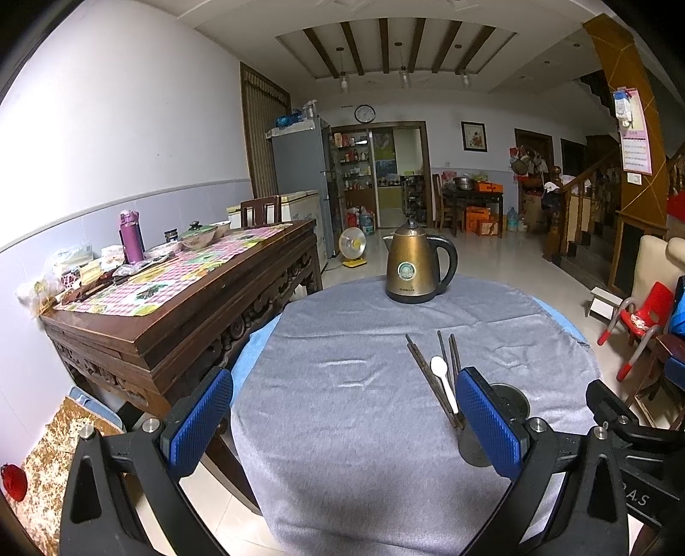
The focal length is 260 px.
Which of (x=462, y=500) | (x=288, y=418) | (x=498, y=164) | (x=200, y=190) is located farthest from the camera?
(x=498, y=164)

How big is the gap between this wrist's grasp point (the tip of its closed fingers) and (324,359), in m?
0.434

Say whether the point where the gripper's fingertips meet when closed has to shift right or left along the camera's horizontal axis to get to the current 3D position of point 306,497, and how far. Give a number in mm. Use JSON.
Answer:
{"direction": "left", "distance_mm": 47}

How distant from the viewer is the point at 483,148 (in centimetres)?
378.0

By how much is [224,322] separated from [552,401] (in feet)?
2.251

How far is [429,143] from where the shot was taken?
3987 mm

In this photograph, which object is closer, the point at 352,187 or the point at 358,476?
the point at 358,476

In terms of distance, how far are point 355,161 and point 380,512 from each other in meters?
5.009

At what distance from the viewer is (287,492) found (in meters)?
0.279

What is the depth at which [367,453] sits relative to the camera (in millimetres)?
331

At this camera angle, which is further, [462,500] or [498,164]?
[498,164]

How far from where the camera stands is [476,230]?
3.921 meters

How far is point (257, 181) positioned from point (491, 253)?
2914 mm

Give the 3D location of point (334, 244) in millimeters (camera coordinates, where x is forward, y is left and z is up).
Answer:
(3341, 97, 627)

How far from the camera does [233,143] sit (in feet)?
6.745

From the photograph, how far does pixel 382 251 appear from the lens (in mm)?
3346

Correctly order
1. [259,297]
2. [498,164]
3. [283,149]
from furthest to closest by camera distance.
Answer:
[498,164] → [283,149] → [259,297]

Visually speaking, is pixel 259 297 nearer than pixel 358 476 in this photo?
No

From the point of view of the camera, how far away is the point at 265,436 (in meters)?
0.370

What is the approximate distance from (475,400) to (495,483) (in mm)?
300

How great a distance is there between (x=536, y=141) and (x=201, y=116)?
5.519m

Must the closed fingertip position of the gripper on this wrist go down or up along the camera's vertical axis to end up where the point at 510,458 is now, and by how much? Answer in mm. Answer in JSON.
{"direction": "down", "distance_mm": 19}

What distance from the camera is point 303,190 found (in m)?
2.960

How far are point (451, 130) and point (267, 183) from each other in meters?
3.435

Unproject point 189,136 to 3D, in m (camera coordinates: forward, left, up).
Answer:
(1.460, 1.138, 1.178)

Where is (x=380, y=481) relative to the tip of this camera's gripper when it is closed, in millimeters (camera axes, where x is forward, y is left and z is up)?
(155, -52, -218)

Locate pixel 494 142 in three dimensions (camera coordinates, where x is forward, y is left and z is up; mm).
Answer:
(3679, -2822, 2803)
